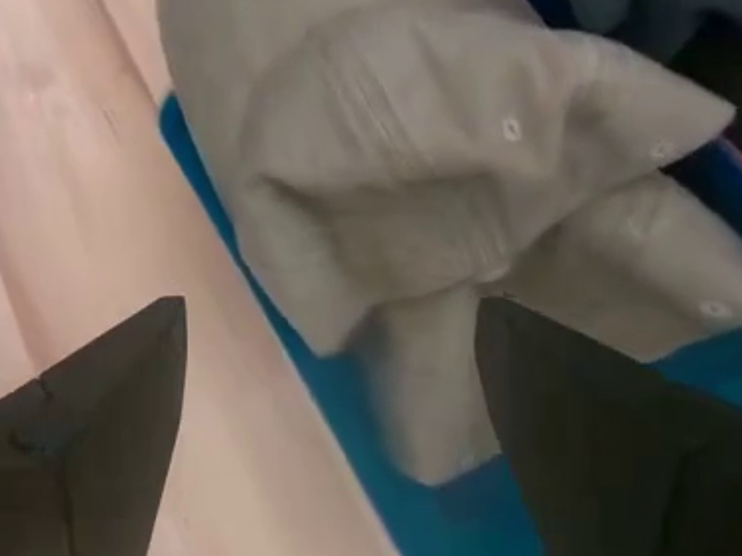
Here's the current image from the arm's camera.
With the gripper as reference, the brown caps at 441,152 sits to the right.
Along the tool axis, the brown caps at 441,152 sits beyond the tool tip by 4 in.
